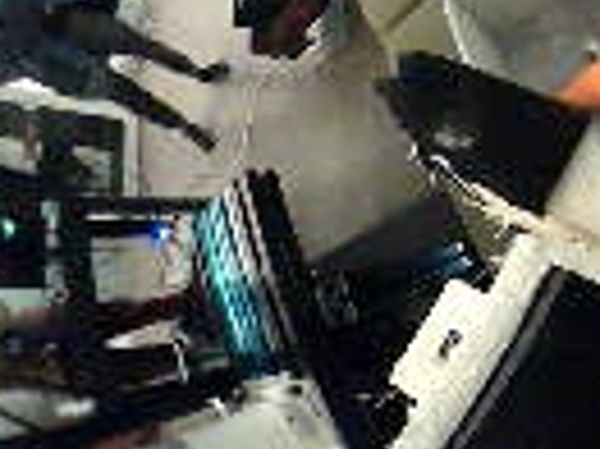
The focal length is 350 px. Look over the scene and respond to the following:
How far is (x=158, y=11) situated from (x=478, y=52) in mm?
4384

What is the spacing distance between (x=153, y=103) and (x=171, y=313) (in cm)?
112.1

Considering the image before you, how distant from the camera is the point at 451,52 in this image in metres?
0.478

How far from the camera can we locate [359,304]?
1.260 feet

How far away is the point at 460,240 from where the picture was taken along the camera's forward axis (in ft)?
2.010

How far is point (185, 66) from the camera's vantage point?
6.675 feet

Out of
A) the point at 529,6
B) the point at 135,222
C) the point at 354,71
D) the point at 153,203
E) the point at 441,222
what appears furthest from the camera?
the point at 135,222

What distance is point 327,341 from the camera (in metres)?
0.398

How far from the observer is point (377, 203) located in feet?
4.080

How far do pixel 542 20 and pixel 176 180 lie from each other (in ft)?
9.084

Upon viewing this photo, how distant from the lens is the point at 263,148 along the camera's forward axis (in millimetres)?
1793

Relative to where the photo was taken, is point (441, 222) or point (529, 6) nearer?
point (529, 6)

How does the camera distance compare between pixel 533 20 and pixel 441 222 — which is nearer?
pixel 533 20

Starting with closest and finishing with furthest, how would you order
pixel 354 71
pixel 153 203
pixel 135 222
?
pixel 354 71
pixel 153 203
pixel 135 222

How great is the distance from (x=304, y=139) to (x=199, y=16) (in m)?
1.835

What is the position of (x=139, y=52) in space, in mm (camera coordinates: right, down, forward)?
(-950, -862, 1766)

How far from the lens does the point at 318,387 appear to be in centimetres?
36.2

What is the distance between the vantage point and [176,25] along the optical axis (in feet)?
9.766

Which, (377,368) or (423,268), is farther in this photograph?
(377,368)

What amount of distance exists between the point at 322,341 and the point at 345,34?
1301 millimetres

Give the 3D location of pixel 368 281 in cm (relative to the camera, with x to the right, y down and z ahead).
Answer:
(7.7, 6.9, 40.4)

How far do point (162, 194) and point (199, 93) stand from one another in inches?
39.50

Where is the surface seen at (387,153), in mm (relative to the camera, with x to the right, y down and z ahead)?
(303, -252, 1188)
